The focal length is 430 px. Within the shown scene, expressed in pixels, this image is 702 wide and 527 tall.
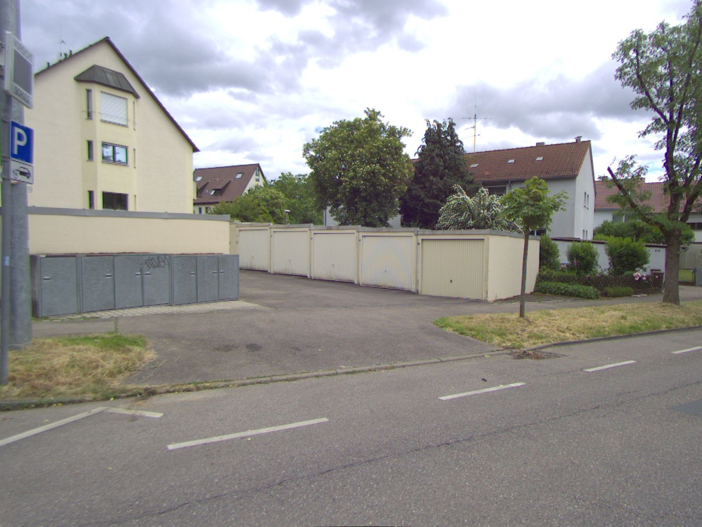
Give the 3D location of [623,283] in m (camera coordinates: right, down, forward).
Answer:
(12.58, 0.87, 19.49)

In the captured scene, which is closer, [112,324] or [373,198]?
[112,324]

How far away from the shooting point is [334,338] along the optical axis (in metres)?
8.23

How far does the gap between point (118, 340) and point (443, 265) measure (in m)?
11.9

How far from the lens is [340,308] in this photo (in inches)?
451

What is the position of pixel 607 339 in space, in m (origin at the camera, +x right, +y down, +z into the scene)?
(5.64, 1.61, 9.32)

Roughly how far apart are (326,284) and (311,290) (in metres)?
2.26

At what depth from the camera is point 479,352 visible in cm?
792

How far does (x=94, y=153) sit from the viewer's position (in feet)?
81.8

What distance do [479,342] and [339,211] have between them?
18342 mm

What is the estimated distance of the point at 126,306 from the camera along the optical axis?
10293 mm

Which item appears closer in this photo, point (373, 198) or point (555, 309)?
point (555, 309)

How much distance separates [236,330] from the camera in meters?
8.41

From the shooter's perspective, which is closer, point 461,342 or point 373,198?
point 461,342

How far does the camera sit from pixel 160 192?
1133 inches

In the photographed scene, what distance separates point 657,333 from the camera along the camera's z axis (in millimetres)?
10188

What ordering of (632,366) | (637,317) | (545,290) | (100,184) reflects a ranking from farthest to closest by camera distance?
(100,184), (545,290), (637,317), (632,366)

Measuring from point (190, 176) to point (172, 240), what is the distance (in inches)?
793

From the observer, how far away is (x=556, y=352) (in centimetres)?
801

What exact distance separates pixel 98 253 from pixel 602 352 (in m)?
10.7

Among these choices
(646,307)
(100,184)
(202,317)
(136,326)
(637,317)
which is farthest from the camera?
(100,184)

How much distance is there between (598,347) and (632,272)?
14140mm

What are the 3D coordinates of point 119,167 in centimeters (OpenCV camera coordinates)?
(-1367, -546, 2607)
